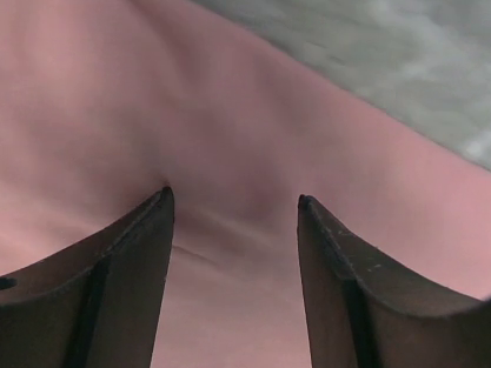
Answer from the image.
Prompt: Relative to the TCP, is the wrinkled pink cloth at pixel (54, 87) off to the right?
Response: no

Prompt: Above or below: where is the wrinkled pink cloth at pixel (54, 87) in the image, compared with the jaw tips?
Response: above

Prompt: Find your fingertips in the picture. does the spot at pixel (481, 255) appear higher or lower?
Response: lower

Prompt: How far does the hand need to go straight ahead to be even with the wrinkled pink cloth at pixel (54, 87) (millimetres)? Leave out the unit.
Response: 18

